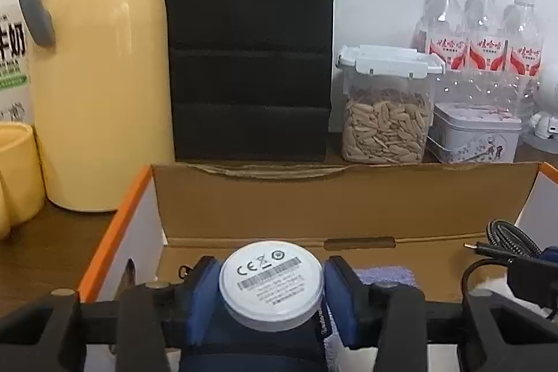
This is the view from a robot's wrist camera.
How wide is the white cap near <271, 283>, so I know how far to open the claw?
3.3 cm
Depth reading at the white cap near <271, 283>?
13.4 cm
